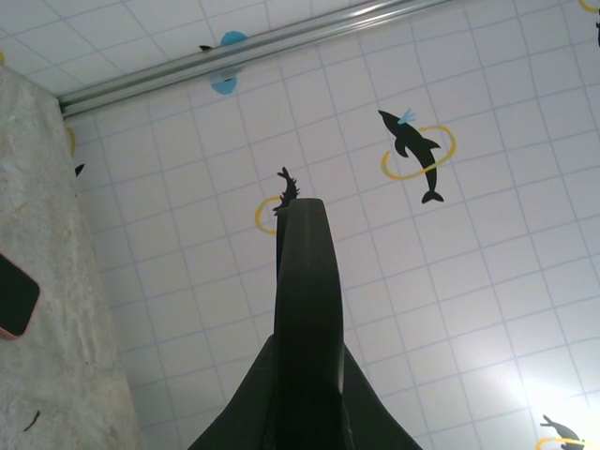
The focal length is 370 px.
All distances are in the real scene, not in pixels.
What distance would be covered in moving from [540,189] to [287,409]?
71.5 cm

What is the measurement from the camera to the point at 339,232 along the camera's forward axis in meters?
0.638

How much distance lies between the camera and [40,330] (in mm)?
426

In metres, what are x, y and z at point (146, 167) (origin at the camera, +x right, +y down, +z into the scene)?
(-0.272, -0.106, 0.653)

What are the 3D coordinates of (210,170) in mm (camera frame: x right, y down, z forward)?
(-156, -100, 649)

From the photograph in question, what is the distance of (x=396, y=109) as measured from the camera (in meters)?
0.644

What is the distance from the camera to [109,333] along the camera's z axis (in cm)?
55.2

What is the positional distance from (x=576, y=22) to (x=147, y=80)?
2.478ft

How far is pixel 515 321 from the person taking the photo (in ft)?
2.048

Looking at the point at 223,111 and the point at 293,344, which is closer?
the point at 293,344

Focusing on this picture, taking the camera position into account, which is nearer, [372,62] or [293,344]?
[293,344]

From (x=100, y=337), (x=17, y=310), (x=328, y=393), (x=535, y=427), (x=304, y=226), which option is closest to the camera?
(x=328, y=393)

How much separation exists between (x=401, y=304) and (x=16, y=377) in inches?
21.05

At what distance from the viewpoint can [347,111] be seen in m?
0.646

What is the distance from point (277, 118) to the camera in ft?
2.131

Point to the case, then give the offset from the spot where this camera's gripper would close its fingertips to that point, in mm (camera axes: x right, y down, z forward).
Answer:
(14, 298), offset (-307, 44, 294)

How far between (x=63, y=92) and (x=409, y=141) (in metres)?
0.602

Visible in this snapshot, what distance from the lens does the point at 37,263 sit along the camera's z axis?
1.482ft
